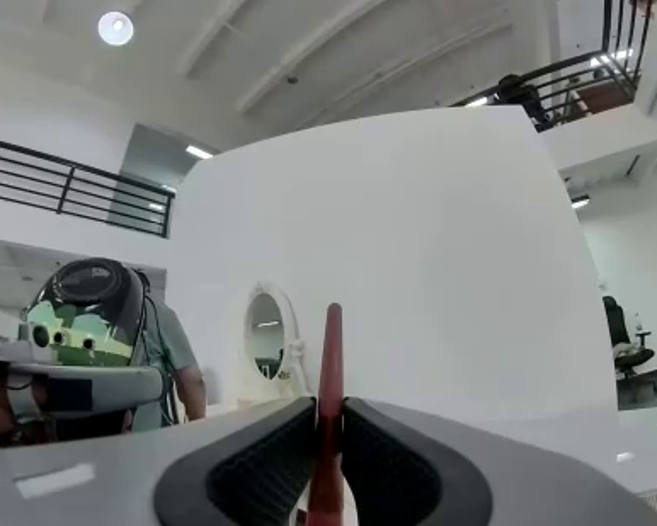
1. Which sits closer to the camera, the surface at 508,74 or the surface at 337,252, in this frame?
The surface at 337,252
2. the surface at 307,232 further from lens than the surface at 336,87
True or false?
False
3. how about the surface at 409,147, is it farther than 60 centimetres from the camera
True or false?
True
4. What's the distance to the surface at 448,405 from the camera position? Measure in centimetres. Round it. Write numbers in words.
Eighty-nine centimetres
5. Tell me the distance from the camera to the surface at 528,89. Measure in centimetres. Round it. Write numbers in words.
Two hundred seventeen centimetres
